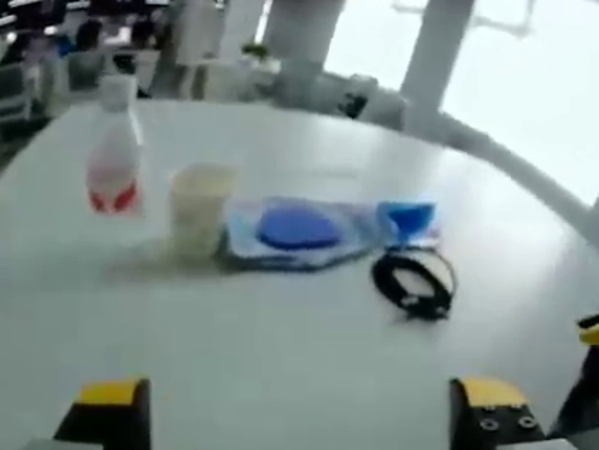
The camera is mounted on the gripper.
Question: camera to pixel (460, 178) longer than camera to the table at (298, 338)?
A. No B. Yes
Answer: B.

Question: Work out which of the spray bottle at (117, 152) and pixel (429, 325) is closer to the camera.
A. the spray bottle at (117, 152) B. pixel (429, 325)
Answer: A.

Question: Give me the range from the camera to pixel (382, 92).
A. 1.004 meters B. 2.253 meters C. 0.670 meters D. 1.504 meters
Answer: B.

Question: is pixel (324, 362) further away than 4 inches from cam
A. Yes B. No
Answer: A.

